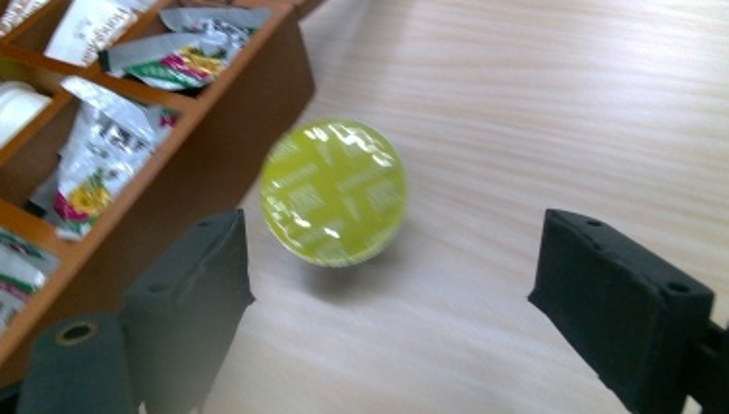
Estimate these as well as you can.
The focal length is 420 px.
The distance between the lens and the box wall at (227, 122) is 167 mm.
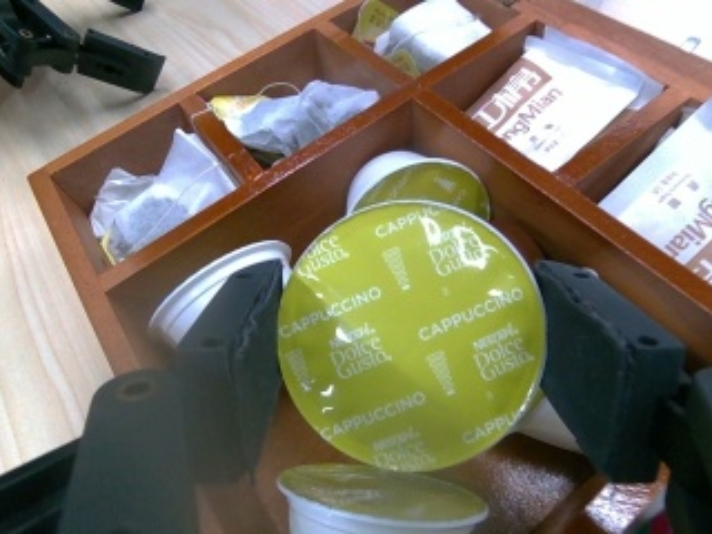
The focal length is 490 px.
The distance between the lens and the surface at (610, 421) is 71 mm.
